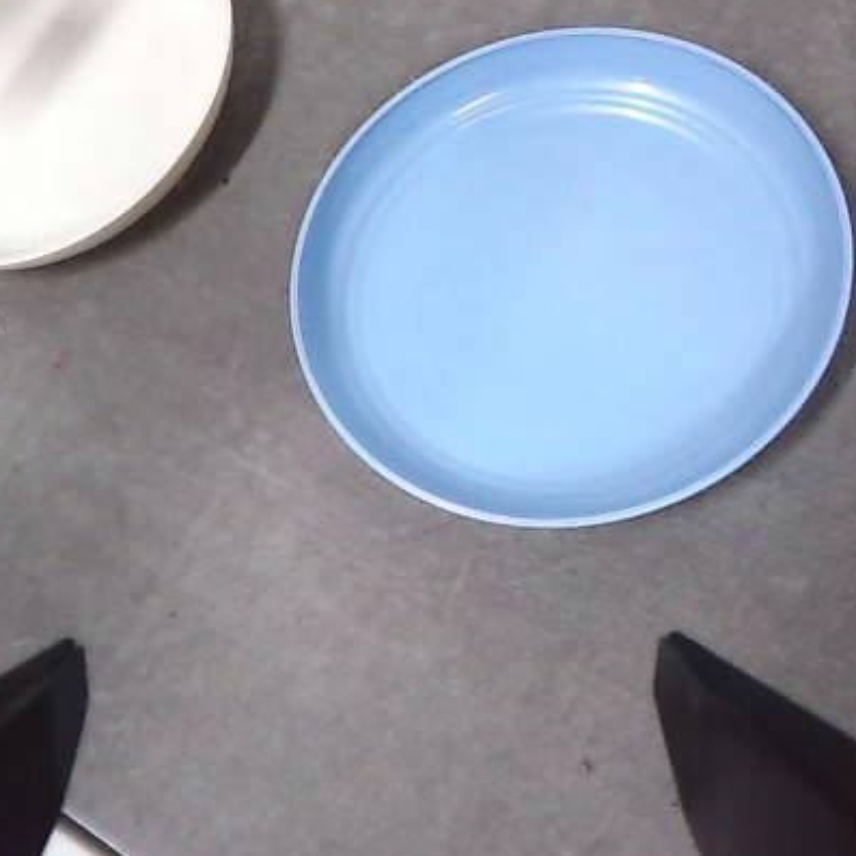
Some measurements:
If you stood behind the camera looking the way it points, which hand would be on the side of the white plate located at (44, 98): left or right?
Left
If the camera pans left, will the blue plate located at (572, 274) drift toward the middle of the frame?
No
